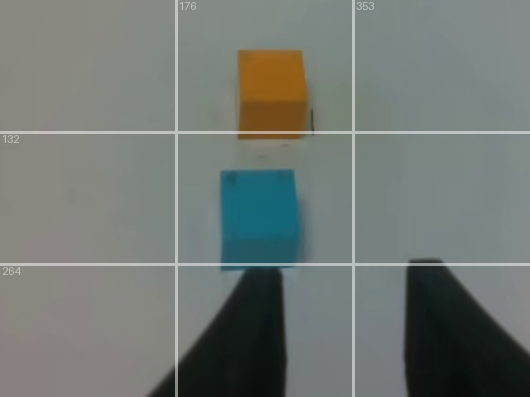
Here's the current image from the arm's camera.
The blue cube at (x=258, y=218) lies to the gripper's left.
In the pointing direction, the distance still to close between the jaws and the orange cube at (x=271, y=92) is 29 centimeters.
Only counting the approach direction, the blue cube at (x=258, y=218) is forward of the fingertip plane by 22 centimeters.
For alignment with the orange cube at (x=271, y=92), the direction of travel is left.
